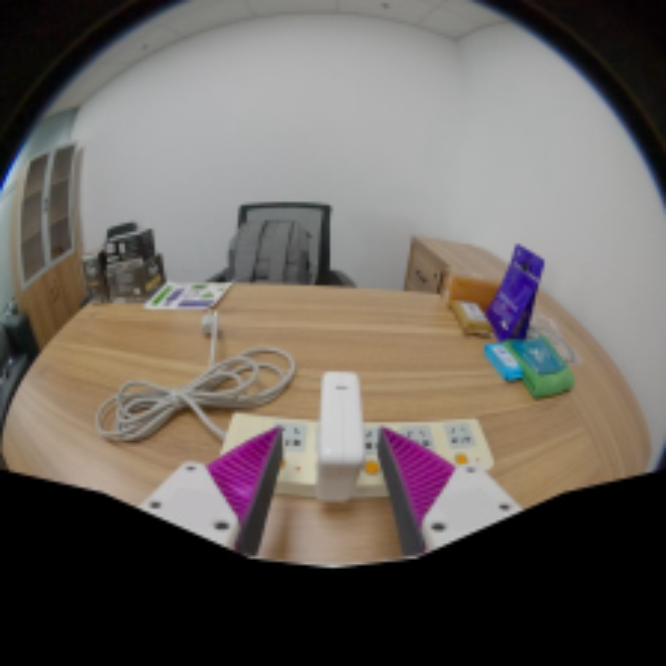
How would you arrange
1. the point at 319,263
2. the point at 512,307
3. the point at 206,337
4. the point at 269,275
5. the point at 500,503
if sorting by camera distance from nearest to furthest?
the point at 500,503
the point at 206,337
the point at 512,307
the point at 269,275
the point at 319,263

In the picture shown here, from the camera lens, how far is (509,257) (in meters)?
1.057

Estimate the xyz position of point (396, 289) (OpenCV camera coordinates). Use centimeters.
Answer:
(44.6, -29.7, 178.1)

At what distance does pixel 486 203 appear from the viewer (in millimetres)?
1182

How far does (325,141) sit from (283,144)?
0.246 metres

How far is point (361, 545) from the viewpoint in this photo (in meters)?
0.164

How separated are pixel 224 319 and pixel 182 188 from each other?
145.1cm

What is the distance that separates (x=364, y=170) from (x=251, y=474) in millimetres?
1632

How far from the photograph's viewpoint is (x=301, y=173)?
133.5 centimetres

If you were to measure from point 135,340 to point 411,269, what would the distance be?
122.3cm

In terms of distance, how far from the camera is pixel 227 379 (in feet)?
1.074

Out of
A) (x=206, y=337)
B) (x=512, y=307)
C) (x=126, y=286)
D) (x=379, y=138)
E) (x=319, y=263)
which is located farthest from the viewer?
(x=379, y=138)

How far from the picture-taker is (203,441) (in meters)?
0.242

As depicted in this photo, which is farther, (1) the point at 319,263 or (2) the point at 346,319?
(1) the point at 319,263

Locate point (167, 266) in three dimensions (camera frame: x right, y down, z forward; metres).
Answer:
(-1.200, -0.479, 1.566)

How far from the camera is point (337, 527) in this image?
180 millimetres

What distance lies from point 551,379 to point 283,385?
0.437 meters

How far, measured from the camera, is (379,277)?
173.0 cm

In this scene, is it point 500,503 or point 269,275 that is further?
point 269,275

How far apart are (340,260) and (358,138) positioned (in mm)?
814

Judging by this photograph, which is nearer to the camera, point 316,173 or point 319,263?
point 319,263

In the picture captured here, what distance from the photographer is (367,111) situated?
1.116 m

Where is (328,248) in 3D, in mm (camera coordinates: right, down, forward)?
(-21, -354, 1061)
